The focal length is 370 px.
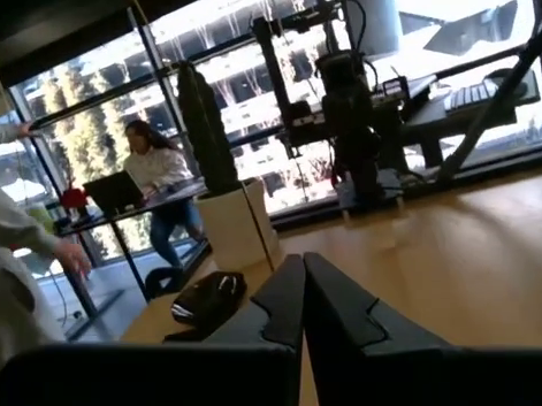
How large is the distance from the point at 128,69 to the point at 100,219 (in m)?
1.606

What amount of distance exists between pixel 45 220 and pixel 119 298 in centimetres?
88.4

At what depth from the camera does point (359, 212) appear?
75.2cm

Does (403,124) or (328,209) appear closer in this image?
(328,209)

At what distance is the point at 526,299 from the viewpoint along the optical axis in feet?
1.183

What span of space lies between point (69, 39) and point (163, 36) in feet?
2.401

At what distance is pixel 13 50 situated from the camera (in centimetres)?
283.2

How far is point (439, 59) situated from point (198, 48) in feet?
6.149

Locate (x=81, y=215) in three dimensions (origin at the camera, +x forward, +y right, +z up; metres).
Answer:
(2.332, -1.199, -0.080)

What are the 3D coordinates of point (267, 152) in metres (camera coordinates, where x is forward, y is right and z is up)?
(3.165, -0.030, 0.429)

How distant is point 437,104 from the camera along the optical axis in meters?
1.180

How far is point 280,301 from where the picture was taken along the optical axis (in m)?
0.072

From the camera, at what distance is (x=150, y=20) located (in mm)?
2827

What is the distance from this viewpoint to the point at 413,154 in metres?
1.081

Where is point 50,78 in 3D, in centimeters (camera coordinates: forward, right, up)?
(324.9, -194.7, 109.5)

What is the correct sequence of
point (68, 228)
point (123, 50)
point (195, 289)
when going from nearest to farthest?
point (195, 289)
point (68, 228)
point (123, 50)

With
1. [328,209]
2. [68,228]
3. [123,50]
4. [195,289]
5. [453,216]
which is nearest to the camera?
[195,289]

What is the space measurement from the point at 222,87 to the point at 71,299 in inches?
81.93

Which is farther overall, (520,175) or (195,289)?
(520,175)

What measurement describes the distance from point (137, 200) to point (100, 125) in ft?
5.127

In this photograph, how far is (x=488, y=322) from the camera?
1.134ft

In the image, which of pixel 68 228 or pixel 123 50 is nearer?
pixel 68 228

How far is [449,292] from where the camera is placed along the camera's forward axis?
0.411m
